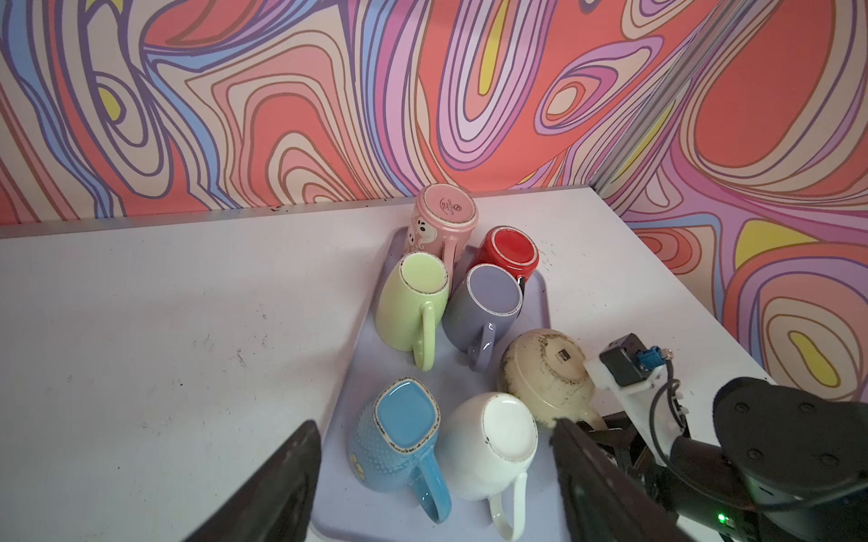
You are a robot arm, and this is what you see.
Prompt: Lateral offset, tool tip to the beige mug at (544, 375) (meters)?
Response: 0.116m right

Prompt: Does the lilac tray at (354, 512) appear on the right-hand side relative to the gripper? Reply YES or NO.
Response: NO

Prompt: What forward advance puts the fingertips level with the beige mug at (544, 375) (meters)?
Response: 0.176m

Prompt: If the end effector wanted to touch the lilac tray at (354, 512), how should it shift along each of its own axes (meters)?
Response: 0.074m left, 0.227m down and 0.094m forward

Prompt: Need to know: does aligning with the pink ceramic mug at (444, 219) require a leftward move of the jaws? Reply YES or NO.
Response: NO

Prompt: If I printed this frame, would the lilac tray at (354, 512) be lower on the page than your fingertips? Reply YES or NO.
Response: YES

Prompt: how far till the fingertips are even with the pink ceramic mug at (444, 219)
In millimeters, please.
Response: 301mm

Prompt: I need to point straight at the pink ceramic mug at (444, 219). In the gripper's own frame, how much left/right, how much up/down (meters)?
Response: 0.014m right and 0.032m down

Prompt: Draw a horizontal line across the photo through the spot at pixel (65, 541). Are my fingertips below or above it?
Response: above

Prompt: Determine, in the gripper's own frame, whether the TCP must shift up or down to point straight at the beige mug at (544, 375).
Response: down

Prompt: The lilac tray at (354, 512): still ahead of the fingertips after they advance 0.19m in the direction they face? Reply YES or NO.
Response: NO

